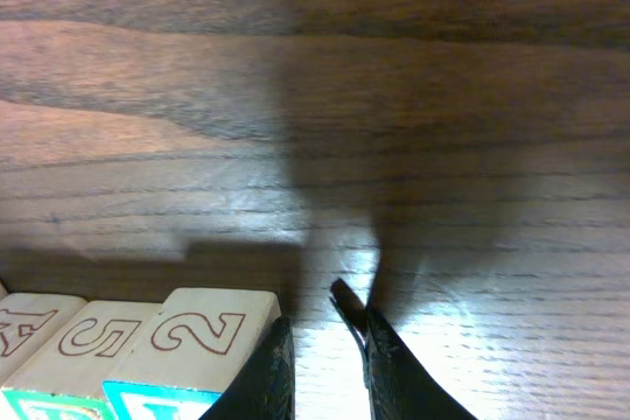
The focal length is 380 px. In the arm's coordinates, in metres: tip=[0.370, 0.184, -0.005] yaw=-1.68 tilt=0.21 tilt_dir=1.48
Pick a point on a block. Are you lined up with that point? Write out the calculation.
Block: at (166, 383)
Where the gripper would land: (320, 331)
Offset right in the picture ≈ -0.025 m
Offset up in the picture ≈ 0.009 m (measured parallel to the ground, though from here the point appears below the landing spot)
Picture right, in the arm's axes = (cos(yaw), sin(yaw)) = (cos(-1.68), sin(-1.68)) = (-0.109, -0.994)
Picture up, in the arm's axes = (-sin(yaw), cos(yaw)) = (0.994, -0.109)
Move = offset right · picture right + offset up · picture up = -0.025 · (-0.109, -0.994) + 0.009 · (0.994, -0.109) = (0.012, 0.024) m
Target = tip + move = (0.370, 0.184) + (0.012, 0.024) = (0.382, 0.208) m
Distance to move = √(0.012² + 0.024²) = 0.027 m
Lined up (within 0.02 m)? 0.027 ≥ 0.02, so no
